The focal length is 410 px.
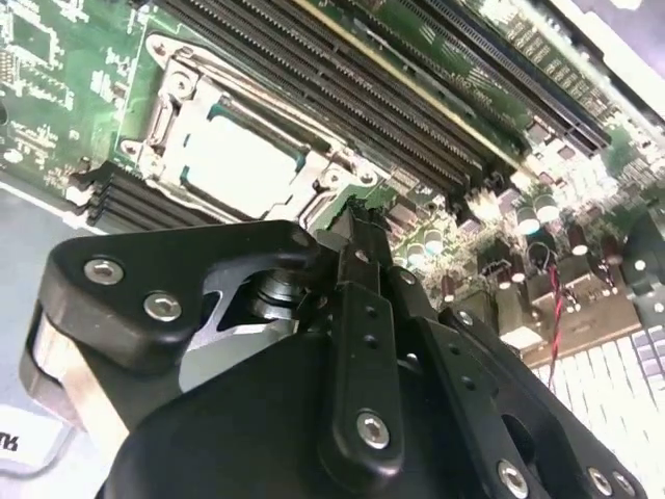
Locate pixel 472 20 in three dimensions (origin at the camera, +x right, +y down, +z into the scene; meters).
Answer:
(0.042, -0.067, 0.121)

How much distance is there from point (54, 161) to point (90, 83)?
0.059m

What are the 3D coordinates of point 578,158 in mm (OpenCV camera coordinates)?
(93, -34, 154)

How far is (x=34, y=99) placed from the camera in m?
0.178

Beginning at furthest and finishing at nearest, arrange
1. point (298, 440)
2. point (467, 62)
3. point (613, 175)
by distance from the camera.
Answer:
point (613, 175) → point (467, 62) → point (298, 440)

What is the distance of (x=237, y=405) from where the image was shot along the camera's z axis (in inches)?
2.51

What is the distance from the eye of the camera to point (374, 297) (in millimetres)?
97

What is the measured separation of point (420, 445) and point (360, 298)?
0.033m

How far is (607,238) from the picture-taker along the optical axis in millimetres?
177

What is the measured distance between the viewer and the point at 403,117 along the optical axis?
0.153 metres

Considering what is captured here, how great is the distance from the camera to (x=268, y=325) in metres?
0.108

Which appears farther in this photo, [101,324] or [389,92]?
[389,92]

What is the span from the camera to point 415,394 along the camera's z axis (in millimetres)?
83

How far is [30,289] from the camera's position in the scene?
196 millimetres

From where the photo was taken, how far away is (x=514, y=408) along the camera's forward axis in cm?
9.3

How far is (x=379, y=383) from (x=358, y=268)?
0.045 meters

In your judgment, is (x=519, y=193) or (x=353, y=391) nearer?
(x=353, y=391)

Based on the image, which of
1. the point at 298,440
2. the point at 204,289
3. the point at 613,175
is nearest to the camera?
the point at 298,440

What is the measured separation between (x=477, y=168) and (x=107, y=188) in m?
0.172

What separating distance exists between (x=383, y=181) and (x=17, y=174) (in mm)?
192

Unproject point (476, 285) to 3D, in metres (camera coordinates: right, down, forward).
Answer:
(0.076, 0.020, 0.216)

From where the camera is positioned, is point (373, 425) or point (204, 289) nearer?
point (373, 425)

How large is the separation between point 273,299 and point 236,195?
91mm
